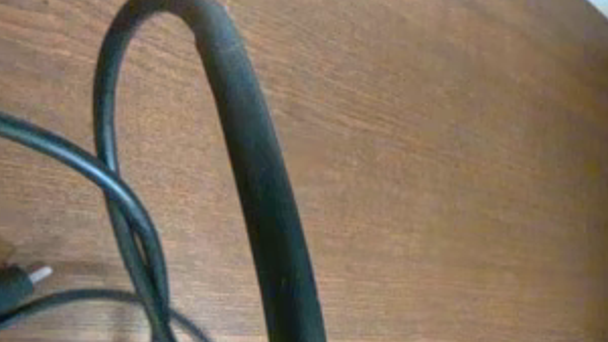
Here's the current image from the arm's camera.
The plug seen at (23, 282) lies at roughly 29 cm from the camera.
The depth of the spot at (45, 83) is 31 cm.
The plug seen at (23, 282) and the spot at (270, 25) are 21 cm apart.
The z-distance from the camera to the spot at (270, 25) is 41 cm.
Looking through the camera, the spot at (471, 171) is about 58 cm away.
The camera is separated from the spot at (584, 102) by 77 cm.
